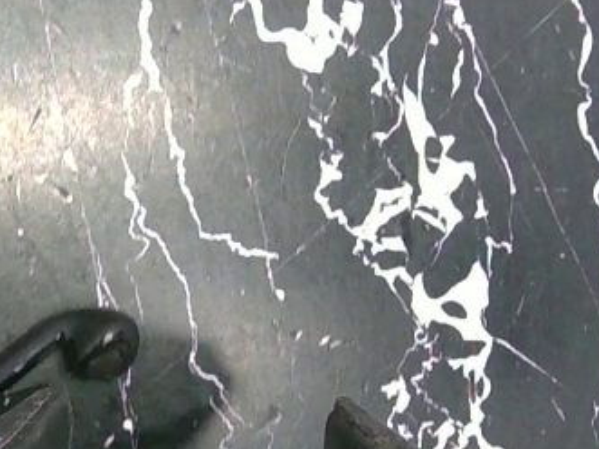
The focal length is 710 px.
Left/right offset of the small glossy black earbud with respect to the end effector?
A. left 20 mm
B. right 20 mm
=> A
Please report the distance between the lens and the small glossy black earbud.
A. 793 mm
B. 149 mm
C. 454 mm
D. 260 mm
=> B
